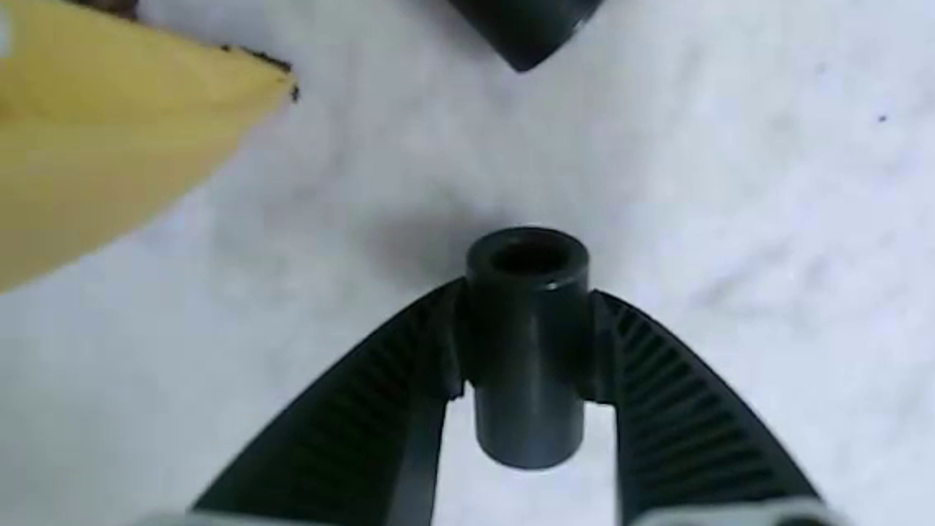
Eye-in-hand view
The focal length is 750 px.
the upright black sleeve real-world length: 3.7 cm.
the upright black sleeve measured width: 1.8 cm.
